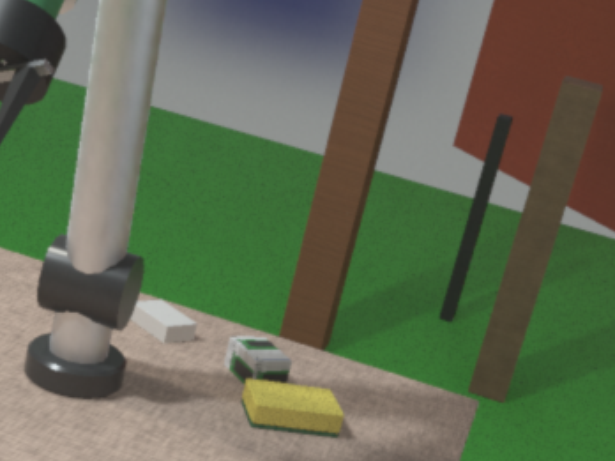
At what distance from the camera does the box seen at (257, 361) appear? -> 1.57 meters
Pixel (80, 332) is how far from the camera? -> 1.44 meters
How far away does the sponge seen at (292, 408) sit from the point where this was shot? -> 1.48 meters
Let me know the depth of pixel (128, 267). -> 1.42 meters
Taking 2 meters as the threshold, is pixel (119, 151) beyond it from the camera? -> nope
